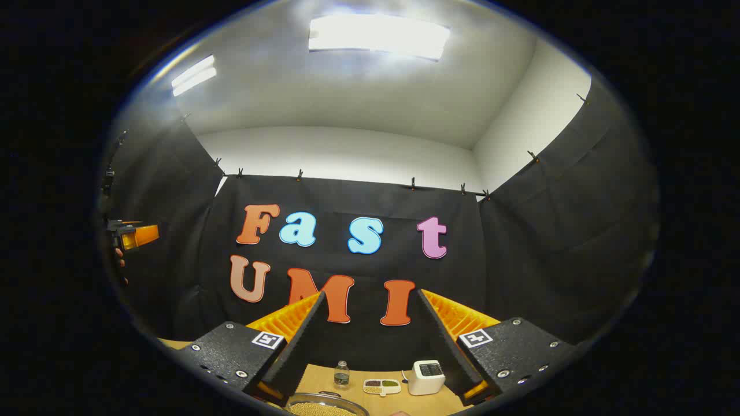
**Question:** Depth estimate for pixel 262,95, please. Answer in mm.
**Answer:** about 1411 mm

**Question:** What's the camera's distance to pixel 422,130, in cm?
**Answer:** about 207.9 cm

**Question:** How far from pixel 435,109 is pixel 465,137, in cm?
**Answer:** about 66.3 cm

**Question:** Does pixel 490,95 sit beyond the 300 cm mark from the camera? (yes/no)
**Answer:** no

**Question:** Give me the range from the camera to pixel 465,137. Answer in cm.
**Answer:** about 207.1 cm

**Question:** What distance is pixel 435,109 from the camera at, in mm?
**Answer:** about 1729 mm

